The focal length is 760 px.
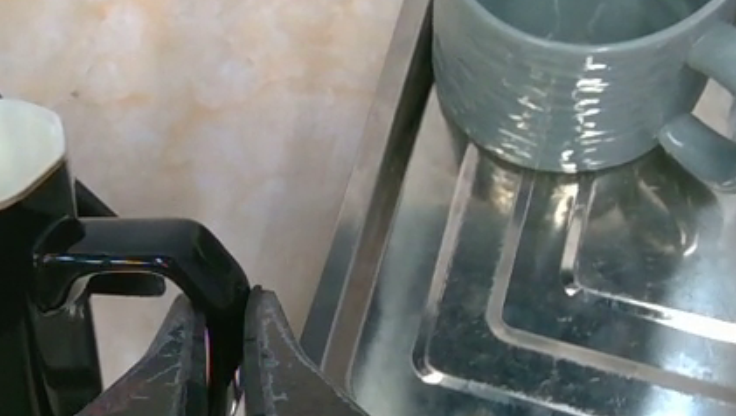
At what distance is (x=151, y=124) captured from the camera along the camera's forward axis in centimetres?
33.8

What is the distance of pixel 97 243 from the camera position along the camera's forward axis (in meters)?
0.133

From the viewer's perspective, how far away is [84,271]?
5.21 inches

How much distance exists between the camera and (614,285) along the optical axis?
0.955 feet

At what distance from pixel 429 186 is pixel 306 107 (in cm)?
6.4

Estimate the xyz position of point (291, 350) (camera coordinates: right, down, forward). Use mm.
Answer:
(-11, 20, 108)

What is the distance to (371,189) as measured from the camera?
1.008ft

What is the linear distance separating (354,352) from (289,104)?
112mm

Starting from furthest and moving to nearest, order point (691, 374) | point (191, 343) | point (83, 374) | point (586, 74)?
point (691, 374) > point (586, 74) > point (83, 374) > point (191, 343)

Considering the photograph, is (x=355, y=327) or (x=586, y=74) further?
(x=355, y=327)

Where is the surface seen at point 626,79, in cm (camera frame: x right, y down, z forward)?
(7.6, -3.8, 23.9)

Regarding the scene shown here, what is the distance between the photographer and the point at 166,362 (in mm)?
100

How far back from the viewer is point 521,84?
0.825ft

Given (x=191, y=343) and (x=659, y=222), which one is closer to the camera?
(x=191, y=343)

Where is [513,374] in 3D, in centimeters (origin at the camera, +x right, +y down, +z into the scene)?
(5.1, 6.1, 28.6)

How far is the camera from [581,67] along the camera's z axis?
0.233m

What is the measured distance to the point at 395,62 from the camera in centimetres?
32.5

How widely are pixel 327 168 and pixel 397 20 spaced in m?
0.074

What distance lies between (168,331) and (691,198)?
0.775 ft

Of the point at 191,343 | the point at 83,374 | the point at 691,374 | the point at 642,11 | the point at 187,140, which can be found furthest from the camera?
the point at 187,140

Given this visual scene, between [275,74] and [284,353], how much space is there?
0.247m

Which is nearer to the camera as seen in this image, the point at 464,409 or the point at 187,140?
the point at 464,409

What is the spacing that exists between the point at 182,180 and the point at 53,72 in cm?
9.6
